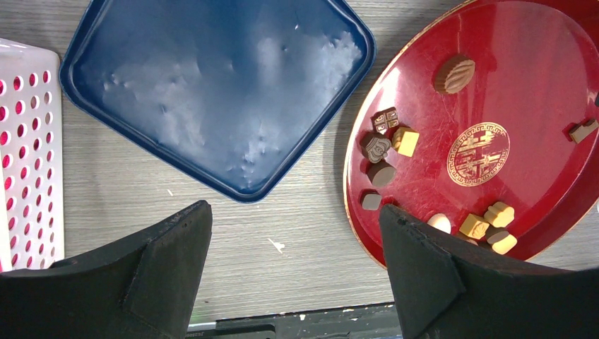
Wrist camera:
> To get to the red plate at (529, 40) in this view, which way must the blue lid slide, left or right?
Right
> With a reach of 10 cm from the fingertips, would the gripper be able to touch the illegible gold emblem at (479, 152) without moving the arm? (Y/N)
N
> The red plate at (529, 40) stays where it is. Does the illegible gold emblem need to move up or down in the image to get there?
Up
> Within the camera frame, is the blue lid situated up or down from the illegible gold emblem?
Up
